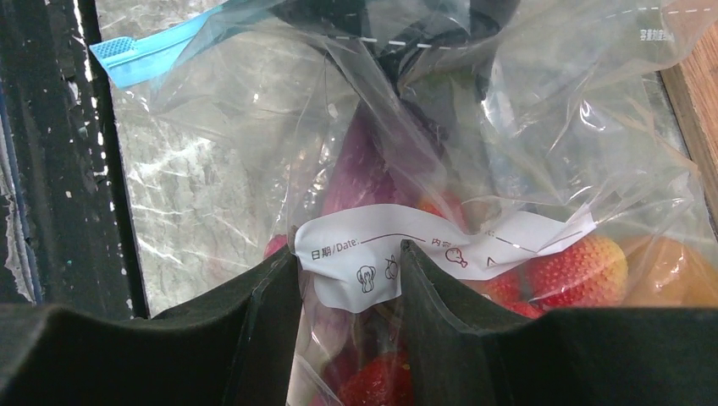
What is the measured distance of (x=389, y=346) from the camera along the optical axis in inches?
5.71

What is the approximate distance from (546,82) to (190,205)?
0.214m

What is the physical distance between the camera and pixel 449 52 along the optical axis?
199 millimetres

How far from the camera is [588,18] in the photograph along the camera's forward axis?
0.192m

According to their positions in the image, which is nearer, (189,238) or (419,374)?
(419,374)

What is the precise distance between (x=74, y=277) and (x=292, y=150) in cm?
16.1

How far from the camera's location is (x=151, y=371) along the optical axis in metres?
0.048

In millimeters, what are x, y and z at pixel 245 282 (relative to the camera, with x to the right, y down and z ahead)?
(-31, 21, 96)

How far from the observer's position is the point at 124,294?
8.88 inches

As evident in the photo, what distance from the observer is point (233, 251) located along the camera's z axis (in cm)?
21.8

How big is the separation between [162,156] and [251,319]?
0.179 metres

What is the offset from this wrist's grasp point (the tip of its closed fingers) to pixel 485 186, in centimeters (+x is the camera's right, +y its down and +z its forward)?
(7.0, -2.7, 4.8)

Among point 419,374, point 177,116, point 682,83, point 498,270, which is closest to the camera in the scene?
point 419,374

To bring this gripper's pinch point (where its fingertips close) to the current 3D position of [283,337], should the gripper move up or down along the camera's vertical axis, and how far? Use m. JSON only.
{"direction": "down", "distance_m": 0.021}

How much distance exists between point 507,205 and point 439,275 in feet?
0.353

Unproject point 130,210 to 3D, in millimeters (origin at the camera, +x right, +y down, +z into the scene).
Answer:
(-144, 5, 224)

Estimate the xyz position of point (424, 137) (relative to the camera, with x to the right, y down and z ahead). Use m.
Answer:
(0.032, -0.035, 0.200)

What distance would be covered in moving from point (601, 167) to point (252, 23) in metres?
0.208

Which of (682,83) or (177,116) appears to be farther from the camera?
(177,116)

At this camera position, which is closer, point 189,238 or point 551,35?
point 551,35

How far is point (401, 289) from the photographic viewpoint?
13.1 centimetres

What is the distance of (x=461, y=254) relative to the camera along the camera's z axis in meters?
0.145

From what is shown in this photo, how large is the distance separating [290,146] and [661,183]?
0.653 ft

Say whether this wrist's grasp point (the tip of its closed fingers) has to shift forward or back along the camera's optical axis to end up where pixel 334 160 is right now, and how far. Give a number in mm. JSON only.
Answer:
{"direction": "forward", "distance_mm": 57}

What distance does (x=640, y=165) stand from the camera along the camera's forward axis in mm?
189

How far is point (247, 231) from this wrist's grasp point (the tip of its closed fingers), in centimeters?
9.3

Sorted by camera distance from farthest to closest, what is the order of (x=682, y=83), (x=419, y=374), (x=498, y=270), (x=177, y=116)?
1. (x=177, y=116)
2. (x=682, y=83)
3. (x=498, y=270)
4. (x=419, y=374)
